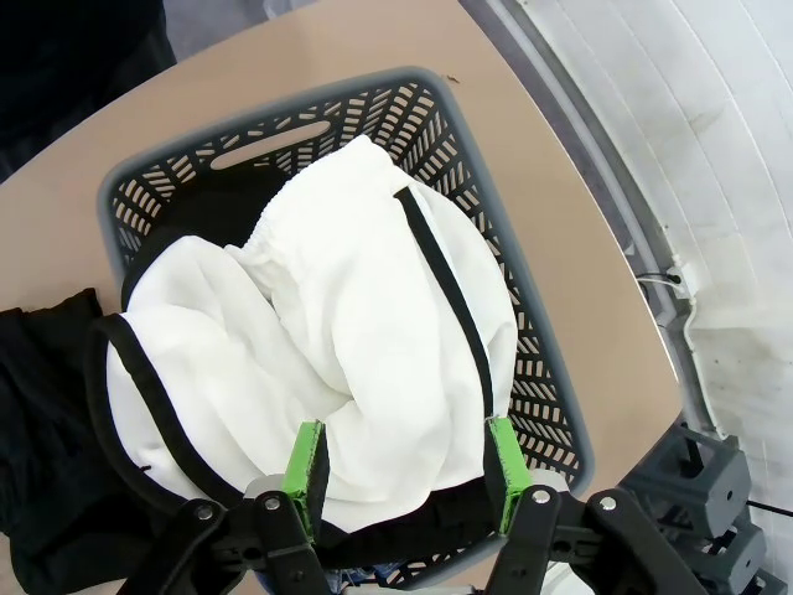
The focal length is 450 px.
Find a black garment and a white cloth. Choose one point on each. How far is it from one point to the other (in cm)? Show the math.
Black garment: at (78, 529), depth ≈ 25.8 cm
White cloth: at (324, 321), depth ≈ 20.5 cm
Offset across the image ≈ 27.9 cm
Depth offset = 25.8 - 20.5 = 5.3 cm
Distance = √(offset across the image² + depth offset²) = √(27.9² + 5.3²) = 28.4 cm
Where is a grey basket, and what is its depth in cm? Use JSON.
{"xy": [403, 108], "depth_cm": 28.9}
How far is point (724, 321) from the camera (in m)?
1.33
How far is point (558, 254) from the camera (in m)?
0.42
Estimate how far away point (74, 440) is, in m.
0.26
